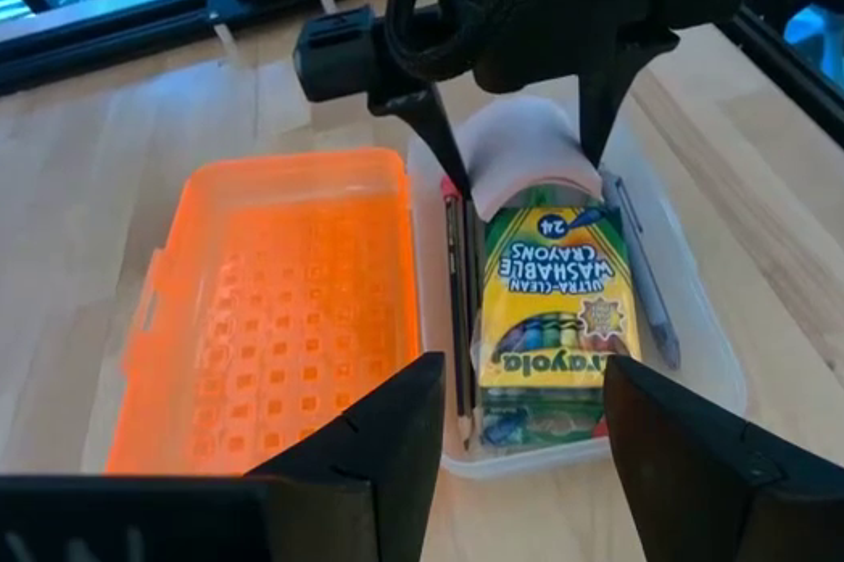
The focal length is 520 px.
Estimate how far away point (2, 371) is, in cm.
31.9
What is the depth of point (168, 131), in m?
0.44
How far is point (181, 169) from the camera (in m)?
0.41
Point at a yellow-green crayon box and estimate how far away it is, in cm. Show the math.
Position in the image: (559, 309)
Edges: (484, 298), (632, 298)
Apparent span = 632 - 484 = 148 px
Real span ≈ 6.9 cm
Depth = focal length * real span / apparent span = 520 * 6.9 / 148 = 24.2 cm
